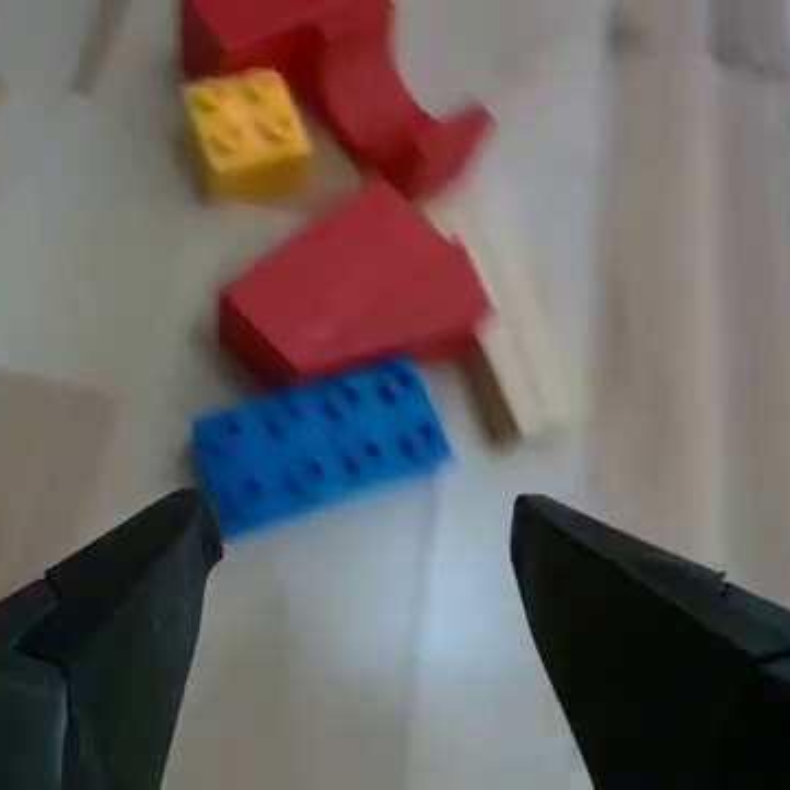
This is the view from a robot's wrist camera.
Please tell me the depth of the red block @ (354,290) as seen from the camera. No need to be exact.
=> ~19 cm
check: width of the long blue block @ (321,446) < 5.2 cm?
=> Yes
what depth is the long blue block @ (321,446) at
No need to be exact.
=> ~18 cm
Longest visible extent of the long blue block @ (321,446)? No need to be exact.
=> ~7 cm
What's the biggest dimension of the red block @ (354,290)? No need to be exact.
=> ~7 cm
